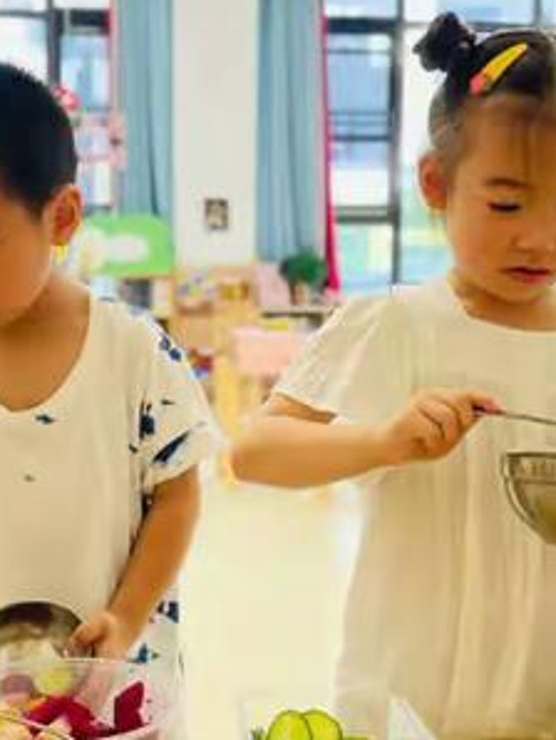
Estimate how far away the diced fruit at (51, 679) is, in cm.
70.4
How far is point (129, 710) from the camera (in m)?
0.632
